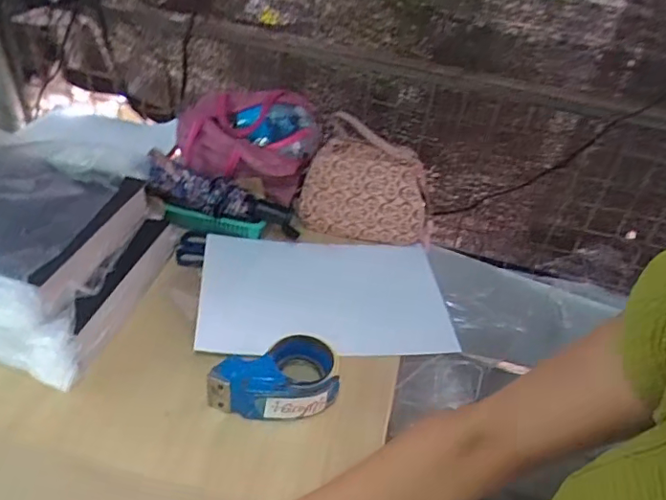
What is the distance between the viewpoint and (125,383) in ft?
2.34

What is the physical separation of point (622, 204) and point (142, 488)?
0.97m

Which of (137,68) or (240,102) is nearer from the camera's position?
(240,102)

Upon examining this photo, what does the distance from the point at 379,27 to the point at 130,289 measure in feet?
2.28

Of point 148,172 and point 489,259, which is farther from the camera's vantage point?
point 489,259

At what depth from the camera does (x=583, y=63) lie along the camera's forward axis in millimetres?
986

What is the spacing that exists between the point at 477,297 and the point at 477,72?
419mm

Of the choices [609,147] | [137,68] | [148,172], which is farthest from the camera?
[137,68]

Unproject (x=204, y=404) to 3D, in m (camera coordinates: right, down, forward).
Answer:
(-0.164, 0.197, 0.682)

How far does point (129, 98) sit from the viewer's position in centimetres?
116.5

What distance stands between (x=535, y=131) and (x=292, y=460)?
2.484ft

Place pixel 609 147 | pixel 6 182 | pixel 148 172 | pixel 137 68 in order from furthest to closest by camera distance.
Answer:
1. pixel 137 68
2. pixel 609 147
3. pixel 148 172
4. pixel 6 182

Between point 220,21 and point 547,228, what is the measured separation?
2.510ft

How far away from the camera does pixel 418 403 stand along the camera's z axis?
3.673 ft

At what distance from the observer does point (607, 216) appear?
1072 millimetres

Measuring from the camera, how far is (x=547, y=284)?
1112 mm

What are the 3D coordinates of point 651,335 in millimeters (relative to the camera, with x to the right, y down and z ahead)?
(167, 45, 281)

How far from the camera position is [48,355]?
2.201 feet

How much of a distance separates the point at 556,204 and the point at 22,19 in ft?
3.69

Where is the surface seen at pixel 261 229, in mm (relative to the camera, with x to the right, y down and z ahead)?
(-126, -36, 946)

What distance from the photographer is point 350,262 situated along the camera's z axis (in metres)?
1.02

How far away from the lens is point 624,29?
39.03 inches

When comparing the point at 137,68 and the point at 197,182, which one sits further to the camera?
the point at 137,68
